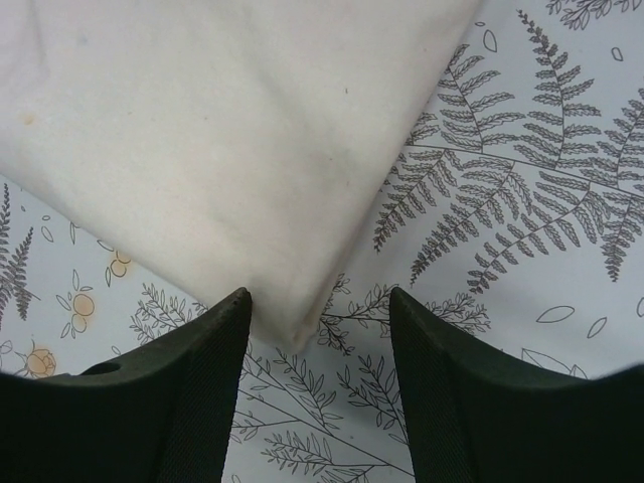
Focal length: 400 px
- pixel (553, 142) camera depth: 5.3 in
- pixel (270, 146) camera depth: 5.8 in
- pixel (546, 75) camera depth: 5.3 in
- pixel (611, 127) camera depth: 5.1 in
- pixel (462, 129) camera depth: 5.6 in
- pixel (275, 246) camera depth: 5.9 in
